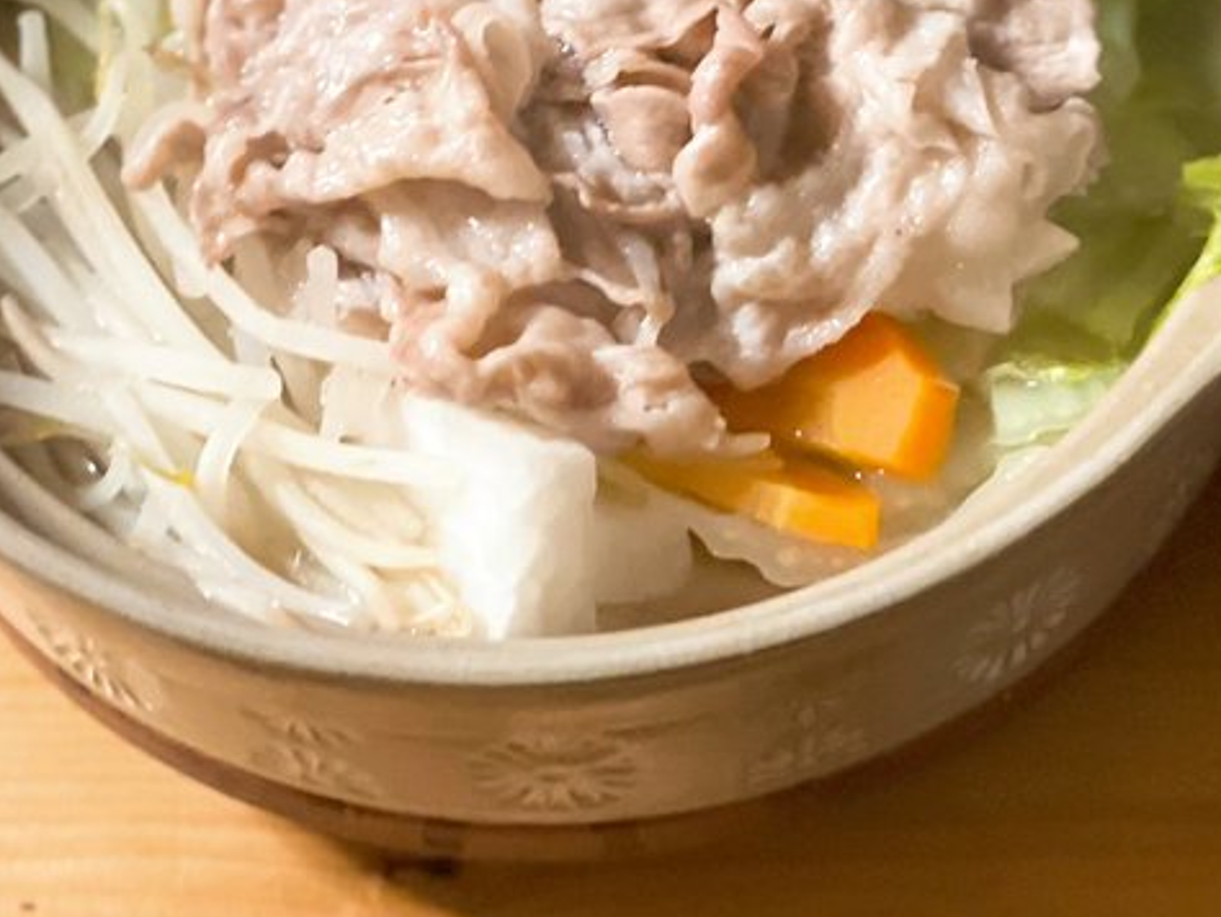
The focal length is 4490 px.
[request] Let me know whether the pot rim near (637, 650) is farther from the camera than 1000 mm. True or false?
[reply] false
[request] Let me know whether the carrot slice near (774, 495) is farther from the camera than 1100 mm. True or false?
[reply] false
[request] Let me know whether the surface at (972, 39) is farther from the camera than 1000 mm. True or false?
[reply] false
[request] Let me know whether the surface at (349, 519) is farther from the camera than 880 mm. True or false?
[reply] false
